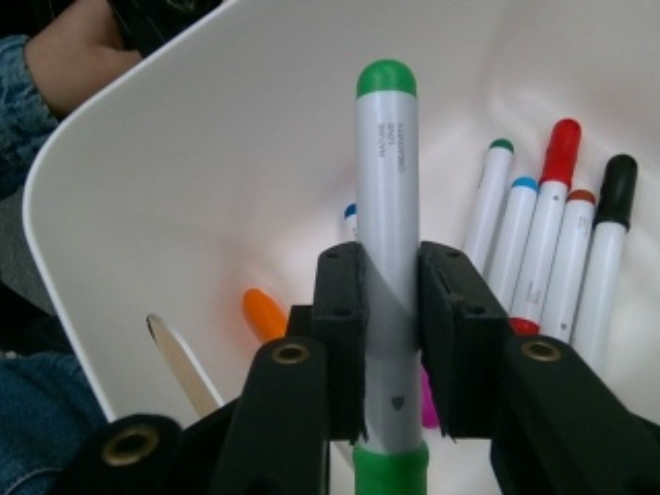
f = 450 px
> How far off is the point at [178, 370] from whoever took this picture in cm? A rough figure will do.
approx. 15 centimetres
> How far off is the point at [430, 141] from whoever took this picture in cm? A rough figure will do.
approx. 27 centimetres
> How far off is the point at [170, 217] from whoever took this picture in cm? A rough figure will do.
approx. 19 centimetres
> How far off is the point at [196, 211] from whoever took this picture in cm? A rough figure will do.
approx. 20 centimetres
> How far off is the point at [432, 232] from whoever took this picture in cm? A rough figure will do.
approx. 26 centimetres
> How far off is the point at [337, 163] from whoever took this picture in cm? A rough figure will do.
approx. 24 centimetres
